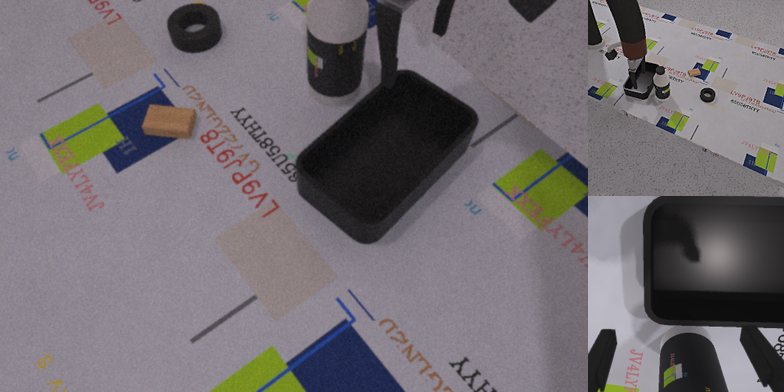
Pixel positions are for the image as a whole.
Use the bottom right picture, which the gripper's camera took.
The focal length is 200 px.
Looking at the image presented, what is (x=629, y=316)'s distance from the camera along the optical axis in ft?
0.672

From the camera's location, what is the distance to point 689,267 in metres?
0.184

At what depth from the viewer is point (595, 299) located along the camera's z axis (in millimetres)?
193

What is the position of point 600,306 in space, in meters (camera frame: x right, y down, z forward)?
(-0.086, 0.012, 0.197)

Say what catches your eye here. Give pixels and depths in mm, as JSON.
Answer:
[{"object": "tray", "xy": [756, 260], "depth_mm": 186}]

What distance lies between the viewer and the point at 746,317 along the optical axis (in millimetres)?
177

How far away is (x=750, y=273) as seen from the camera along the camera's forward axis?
19.1cm

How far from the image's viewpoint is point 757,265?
0.189 m

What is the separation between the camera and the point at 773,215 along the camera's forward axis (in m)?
0.170

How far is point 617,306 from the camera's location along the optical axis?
0.651 feet
